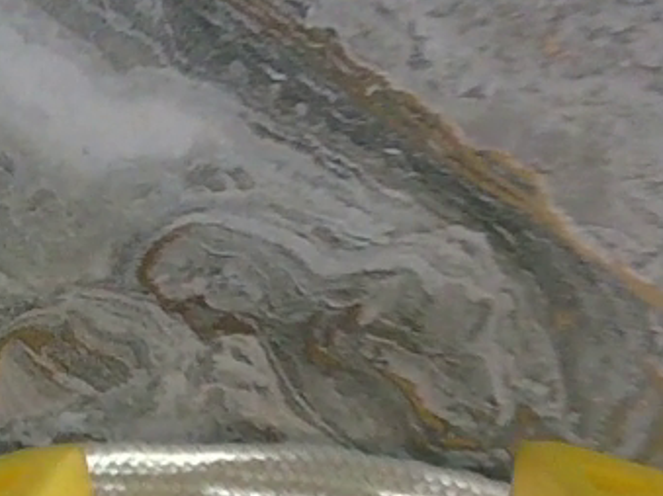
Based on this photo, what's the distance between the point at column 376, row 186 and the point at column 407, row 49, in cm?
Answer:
About 1.7 cm.
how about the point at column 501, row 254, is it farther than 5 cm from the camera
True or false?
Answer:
true
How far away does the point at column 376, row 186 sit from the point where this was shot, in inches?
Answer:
Roughly 3.7 in from the viewpoint.
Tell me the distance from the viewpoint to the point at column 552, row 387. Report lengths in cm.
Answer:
10.8 cm, roughly.
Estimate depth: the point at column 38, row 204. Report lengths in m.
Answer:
0.089 m.
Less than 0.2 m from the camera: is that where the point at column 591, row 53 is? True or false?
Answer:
true
